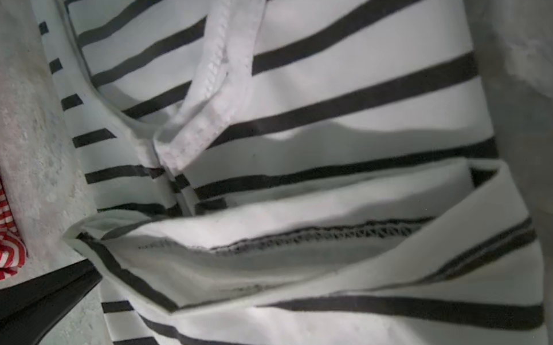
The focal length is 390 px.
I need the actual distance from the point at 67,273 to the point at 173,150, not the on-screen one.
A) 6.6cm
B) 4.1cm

A) 6.6cm

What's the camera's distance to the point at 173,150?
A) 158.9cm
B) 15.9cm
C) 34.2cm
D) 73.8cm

B) 15.9cm

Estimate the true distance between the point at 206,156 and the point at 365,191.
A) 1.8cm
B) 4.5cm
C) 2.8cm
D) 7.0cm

D) 7.0cm

